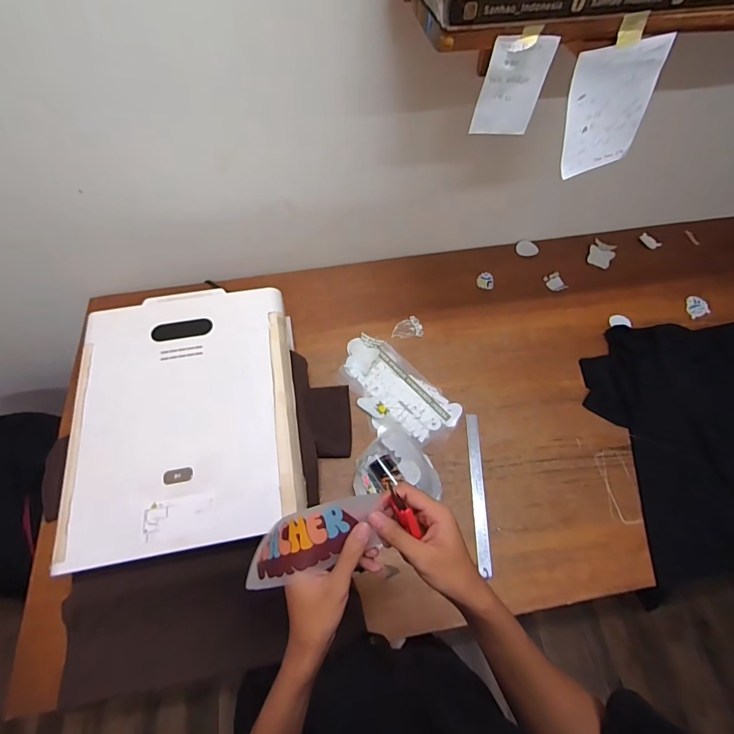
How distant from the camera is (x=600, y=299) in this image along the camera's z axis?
1098 mm

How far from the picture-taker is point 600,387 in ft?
3.177

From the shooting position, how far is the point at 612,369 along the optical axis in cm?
97.2

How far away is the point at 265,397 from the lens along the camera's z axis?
29.66 inches

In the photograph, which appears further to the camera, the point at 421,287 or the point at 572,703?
the point at 421,287

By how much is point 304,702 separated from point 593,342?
996mm

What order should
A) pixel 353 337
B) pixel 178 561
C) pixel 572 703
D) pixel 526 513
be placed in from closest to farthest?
1. pixel 572 703
2. pixel 178 561
3. pixel 526 513
4. pixel 353 337

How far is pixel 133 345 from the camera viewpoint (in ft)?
2.615

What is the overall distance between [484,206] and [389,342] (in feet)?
1.534

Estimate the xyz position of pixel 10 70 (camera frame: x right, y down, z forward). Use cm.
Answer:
(-124.1, -103.1, 137.3)

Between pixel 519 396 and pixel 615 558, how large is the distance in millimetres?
374

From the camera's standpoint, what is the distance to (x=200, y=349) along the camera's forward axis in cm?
80.2

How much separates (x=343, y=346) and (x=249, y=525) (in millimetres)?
492

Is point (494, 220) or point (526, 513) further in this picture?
point (494, 220)

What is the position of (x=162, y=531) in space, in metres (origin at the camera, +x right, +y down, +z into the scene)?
(-0.337, 0.271, 0.649)

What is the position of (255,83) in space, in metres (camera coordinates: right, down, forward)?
(-0.250, -0.633, 0.882)

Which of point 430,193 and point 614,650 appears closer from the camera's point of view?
point 430,193

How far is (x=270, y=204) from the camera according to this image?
42.53 inches

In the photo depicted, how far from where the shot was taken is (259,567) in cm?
40.7

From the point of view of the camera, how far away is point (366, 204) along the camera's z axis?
3.436 feet

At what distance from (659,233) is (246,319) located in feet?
4.057

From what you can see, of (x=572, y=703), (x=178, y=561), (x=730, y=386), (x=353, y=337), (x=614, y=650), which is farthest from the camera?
(x=614, y=650)

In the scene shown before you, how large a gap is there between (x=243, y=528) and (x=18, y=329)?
74.77 inches
